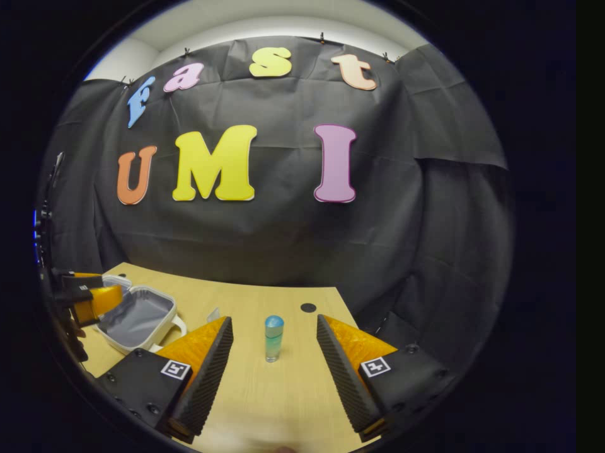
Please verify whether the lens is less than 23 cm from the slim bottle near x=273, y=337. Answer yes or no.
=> No.
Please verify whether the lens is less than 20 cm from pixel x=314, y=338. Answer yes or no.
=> No.
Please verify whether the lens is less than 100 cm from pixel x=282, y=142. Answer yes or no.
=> Yes.
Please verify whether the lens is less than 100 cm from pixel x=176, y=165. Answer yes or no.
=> Yes.
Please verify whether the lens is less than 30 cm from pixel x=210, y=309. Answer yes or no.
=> No.
